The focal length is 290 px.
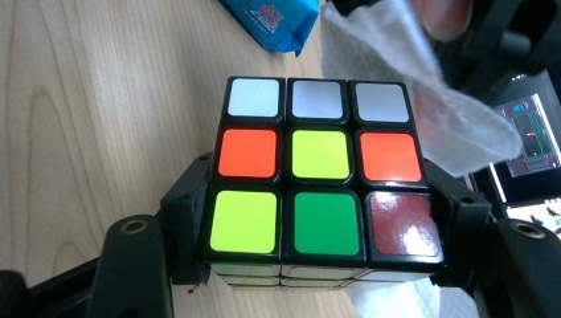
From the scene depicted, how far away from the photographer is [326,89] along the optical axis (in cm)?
9.5

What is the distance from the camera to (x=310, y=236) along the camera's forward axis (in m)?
0.070

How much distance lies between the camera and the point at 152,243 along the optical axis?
61 millimetres

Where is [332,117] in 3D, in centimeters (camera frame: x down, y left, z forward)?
(-1.3, -1.7, 8.9)

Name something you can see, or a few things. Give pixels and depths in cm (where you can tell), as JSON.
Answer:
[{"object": "scrambled puzzle cube", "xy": [320, 155], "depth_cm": 8.2}, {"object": "wipe", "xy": [424, 85]}]

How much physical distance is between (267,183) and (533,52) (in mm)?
77

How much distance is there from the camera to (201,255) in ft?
0.230

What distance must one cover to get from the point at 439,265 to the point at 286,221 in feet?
0.121

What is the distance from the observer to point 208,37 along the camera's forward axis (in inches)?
8.18

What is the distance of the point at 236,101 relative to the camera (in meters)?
0.092

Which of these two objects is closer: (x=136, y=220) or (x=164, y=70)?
(x=136, y=220)

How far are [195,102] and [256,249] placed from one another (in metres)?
0.132

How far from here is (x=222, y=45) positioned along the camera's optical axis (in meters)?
0.221

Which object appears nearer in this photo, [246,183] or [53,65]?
[246,183]

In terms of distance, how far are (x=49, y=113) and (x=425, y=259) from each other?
137 millimetres

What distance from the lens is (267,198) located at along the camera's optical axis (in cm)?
7.6

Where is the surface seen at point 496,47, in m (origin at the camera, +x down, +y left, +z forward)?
(-0.030, -0.057, 0.075)

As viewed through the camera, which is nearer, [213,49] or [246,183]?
[246,183]
